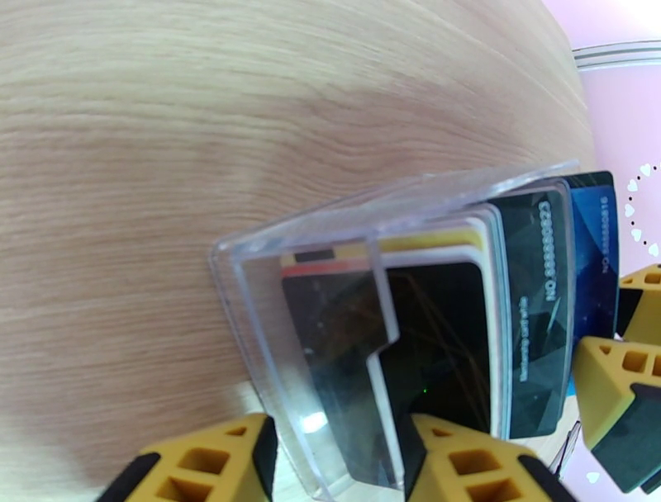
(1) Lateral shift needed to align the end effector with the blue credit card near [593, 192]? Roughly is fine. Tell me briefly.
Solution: My estimate is 8cm to the right.
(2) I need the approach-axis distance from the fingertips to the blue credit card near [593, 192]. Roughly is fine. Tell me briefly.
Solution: That'd be 3cm.
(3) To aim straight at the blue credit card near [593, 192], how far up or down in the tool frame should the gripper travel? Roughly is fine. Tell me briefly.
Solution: You need 6cm up.
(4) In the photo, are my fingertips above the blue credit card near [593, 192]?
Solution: No.
